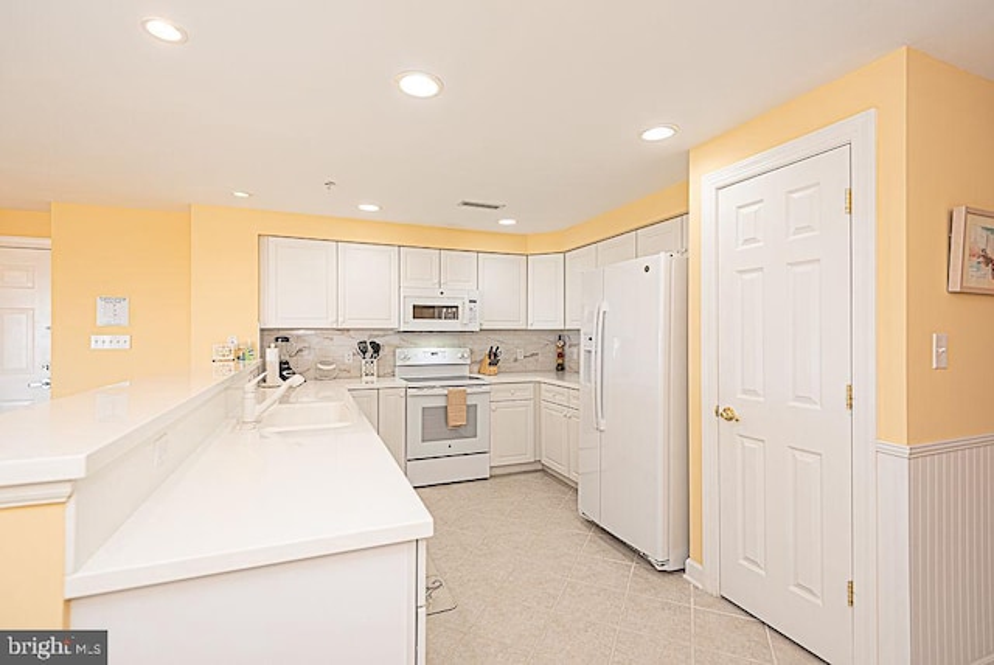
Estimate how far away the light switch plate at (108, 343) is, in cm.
390.6
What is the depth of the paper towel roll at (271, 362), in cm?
387.1
